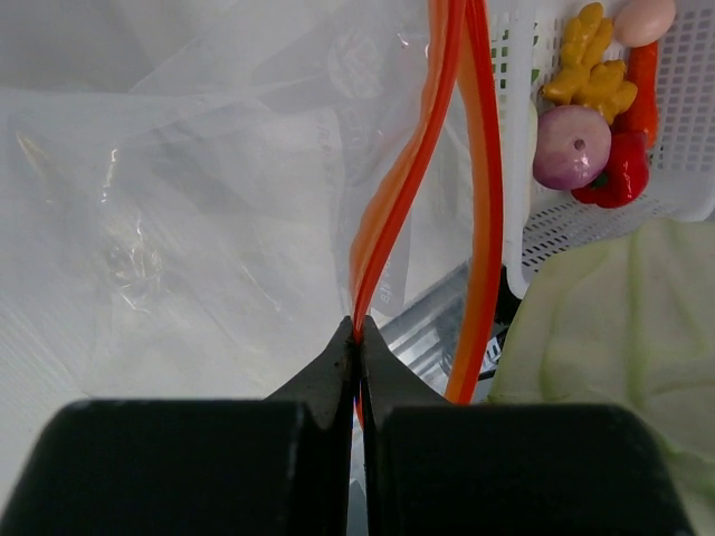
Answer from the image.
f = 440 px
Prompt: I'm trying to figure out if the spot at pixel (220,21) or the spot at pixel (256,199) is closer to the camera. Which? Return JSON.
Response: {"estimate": "spot at pixel (220,21)"}

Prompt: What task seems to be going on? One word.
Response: Bagging

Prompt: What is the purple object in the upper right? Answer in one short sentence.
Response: It looks like a purple onion.

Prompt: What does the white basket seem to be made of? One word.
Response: Plastic

